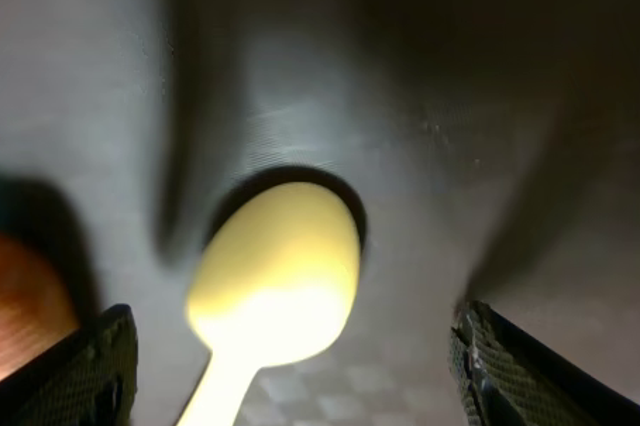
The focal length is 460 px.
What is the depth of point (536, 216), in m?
0.086
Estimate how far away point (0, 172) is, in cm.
9.5
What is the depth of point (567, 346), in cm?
10.6
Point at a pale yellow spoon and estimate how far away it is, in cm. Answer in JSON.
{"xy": [274, 287], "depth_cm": 8.0}
